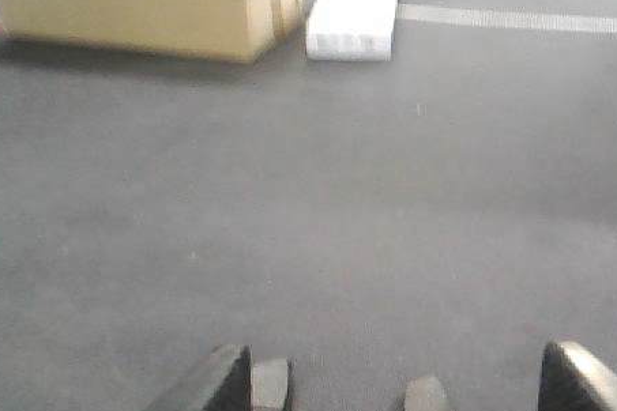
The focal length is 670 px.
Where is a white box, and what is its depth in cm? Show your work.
Location: (350, 25)
Opposite edges: (315, 4), (397, 4)
Span in the image = 397 - 315 = 82 px
Real span: about 14.5 cm
Distance from the camera = focal length * real span / span in the image = 670 * 14.5 / 82 = 118.5 cm
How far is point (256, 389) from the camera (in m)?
0.469
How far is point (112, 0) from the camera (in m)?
1.087
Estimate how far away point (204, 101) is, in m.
0.946
